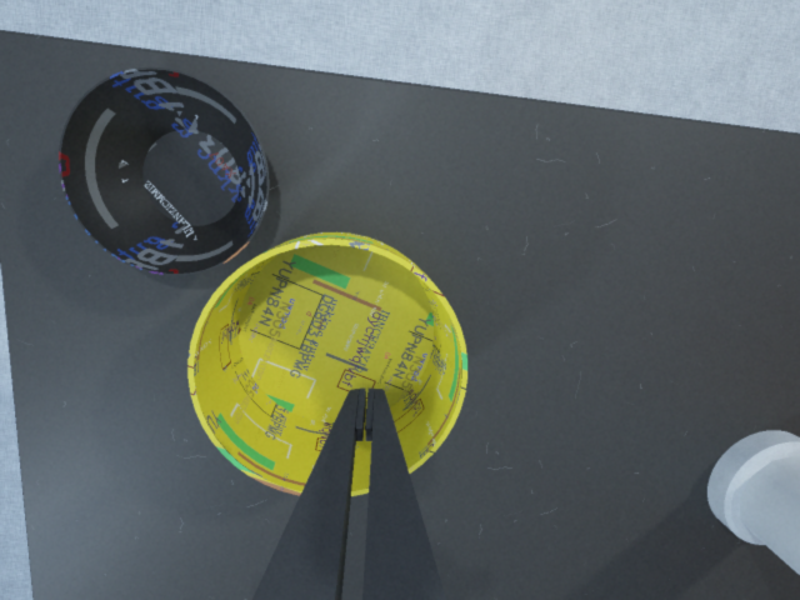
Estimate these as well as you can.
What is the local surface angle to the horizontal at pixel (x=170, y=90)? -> 59°
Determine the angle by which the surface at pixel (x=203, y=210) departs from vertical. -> 90°
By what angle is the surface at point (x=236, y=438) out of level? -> 90°
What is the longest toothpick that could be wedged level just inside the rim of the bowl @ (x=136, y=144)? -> 0.101 metres
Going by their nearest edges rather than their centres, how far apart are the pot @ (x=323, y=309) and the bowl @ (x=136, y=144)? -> 0.008 metres
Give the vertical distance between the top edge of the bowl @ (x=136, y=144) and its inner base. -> 0.037 metres
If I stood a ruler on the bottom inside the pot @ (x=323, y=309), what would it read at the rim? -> 0.072 metres
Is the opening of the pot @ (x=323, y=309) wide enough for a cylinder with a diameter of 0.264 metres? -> no
